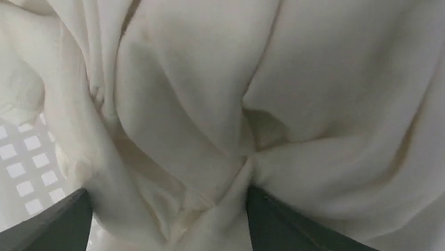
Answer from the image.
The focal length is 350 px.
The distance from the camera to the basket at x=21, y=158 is 7.2 inches.
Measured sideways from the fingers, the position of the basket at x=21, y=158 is 3.1 inches to the left.
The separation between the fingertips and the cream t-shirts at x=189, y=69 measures 2.5 inches.
